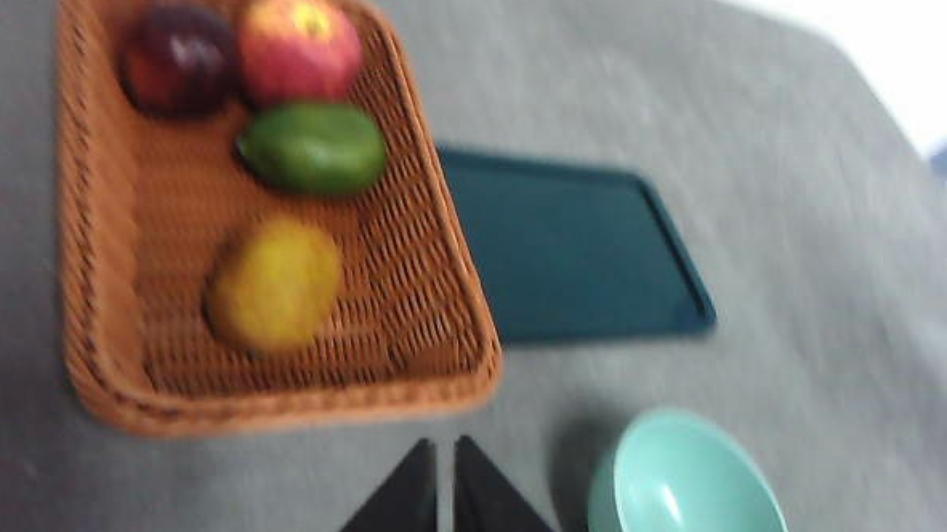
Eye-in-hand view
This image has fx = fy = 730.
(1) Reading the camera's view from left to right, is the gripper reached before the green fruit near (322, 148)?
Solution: no
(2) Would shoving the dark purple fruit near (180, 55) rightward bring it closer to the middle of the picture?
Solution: yes
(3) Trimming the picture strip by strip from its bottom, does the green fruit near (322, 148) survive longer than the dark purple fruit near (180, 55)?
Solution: no
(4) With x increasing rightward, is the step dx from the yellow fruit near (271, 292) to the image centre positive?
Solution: yes
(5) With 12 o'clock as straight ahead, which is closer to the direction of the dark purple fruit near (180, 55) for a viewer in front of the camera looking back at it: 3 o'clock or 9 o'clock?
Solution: 3 o'clock
